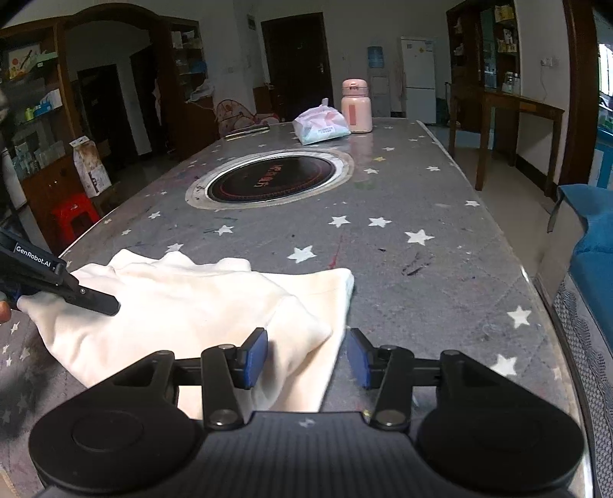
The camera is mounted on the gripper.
Input: Estimate the distance between the camera and the surface at (205,127).
Output: The camera is 354 centimeters from the surface at (205,127).
Input: For this image, determine the depth of the surface at (392,213).
Output: It's about 33 centimeters away.
Input: Find the distance between the surface at (163,262) and the camera.
Output: Roughly 26 centimeters.
Input: I'm trying to figure out if the surface at (418,235) or the surface at (287,56) is closer to the camera. Which?
Output: The surface at (418,235) is the nearer one.
Input: hey which is further back, the surface at (184,371) or the surface at (400,218)
Output: The surface at (400,218) is the more distant one.
